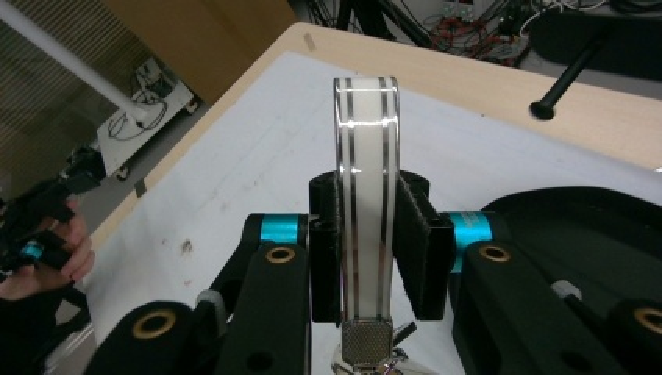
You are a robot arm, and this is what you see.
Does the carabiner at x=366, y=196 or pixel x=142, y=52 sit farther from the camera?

pixel x=142, y=52

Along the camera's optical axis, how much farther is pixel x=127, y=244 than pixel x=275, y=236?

442 mm

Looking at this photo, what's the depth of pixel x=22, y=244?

339 mm

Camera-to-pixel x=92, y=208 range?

1869 mm

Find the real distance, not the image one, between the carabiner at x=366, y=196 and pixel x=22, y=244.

409 mm

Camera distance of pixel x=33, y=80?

1916 mm

